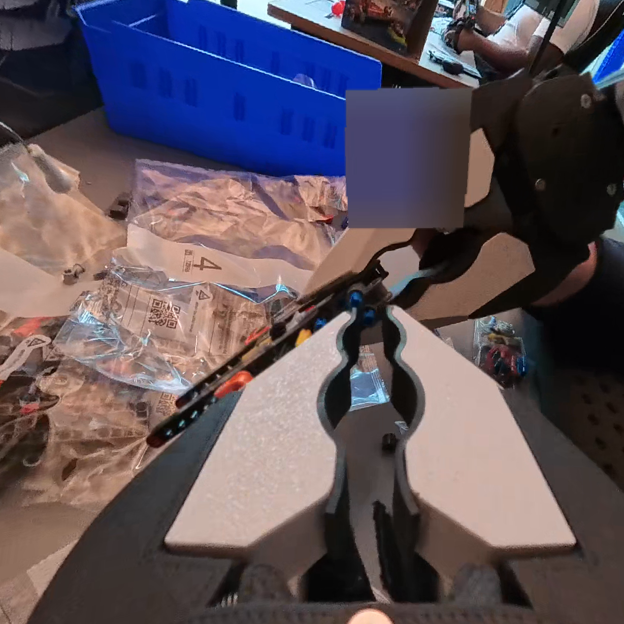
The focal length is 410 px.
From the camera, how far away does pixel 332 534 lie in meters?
0.071

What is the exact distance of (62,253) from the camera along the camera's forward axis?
0.317 meters

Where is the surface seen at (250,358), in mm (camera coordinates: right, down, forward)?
(-22, 20, 164)

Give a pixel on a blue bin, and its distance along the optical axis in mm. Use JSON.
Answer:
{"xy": [224, 88], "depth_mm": 439}

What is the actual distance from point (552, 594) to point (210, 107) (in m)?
0.487

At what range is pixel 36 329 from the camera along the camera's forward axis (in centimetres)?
26.6

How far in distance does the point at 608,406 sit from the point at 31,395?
15.17 inches

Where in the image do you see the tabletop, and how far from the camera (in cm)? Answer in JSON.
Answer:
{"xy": [97, 136], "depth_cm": 48.2}

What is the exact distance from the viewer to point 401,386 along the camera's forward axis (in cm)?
10.1

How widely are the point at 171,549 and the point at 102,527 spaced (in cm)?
1.3

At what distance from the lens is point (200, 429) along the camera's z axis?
8.6 centimetres

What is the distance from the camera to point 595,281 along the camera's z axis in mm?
277

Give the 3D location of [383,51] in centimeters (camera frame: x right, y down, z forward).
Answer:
(25.8, -84.0, 143.3)

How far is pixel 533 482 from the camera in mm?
64

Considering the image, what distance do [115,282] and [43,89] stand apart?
0.922 feet

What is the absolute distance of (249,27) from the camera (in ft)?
1.907

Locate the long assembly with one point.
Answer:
(250, 363)
